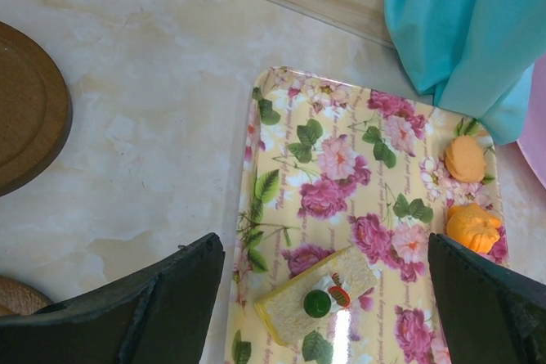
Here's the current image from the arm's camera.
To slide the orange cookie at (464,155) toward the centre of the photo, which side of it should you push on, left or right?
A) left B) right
B
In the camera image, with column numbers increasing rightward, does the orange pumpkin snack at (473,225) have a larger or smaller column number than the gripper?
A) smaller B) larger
B
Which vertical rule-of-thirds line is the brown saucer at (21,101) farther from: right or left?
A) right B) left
A
